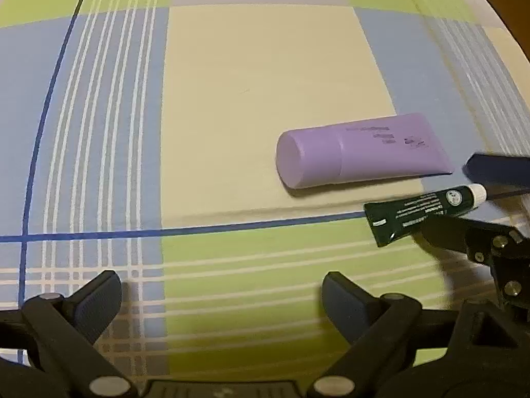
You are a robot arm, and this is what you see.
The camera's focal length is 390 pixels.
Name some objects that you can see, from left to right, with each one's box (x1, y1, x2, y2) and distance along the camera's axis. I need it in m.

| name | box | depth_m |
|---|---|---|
| purple squeeze tube | [276, 113, 454, 189] | 0.192 |
| small dark green tube | [364, 184, 487, 247] | 0.188 |

